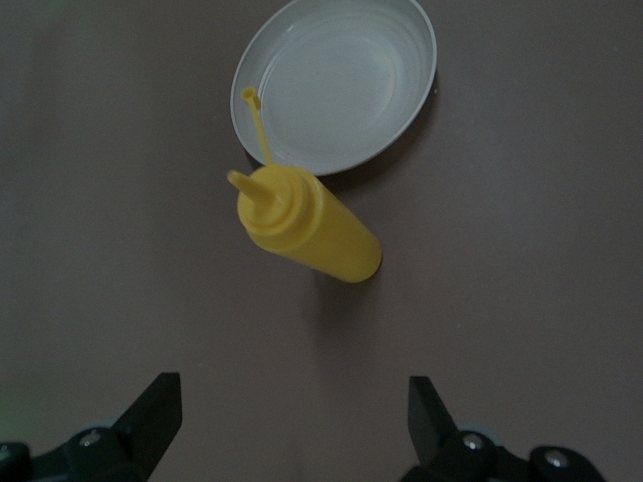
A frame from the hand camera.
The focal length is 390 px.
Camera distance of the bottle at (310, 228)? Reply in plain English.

The image puts the bottle at (310, 228) at a depth of 7.8 inches.

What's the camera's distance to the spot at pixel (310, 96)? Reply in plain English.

The z-distance from the camera to the spot at pixel (310, 96) is 14.8 inches.

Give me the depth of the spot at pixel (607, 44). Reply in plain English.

The estimated depth of the spot at pixel (607, 44) from the camera is 11.6 inches.

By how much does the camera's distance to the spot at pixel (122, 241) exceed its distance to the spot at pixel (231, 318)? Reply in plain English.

The additional distance from the camera to the spot at pixel (122, 241), beyond the spot at pixel (231, 318), is 2.8 inches.

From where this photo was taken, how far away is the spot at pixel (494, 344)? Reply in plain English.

From the lens, the spot at pixel (494, 344) is about 10.9 inches away.

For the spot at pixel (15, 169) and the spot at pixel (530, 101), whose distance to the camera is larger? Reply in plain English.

In this photo, of the spot at pixel (15, 169) and the spot at pixel (530, 101), the more distant one is the spot at pixel (15, 169).

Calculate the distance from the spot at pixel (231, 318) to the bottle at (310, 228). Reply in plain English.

The estimated distance from the bottle at (310, 228) to the spot at pixel (231, 318) is 7.7 inches.

